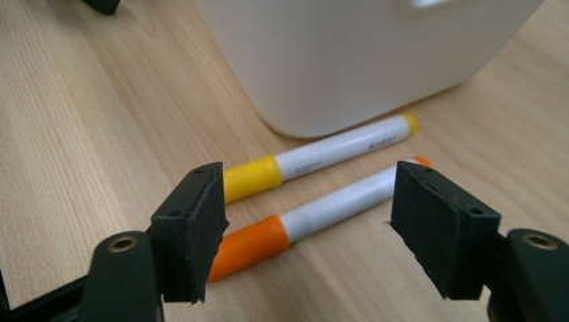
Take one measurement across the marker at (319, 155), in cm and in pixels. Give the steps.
Actual size ≈ 1.4 cm
Edges: (315, 143), (323, 167)
Apparent size = √((323 - 315)² + (167 - 143)²) = 25 px
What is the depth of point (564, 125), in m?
0.191
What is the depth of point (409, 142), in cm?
17.9
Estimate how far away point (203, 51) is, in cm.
21.2
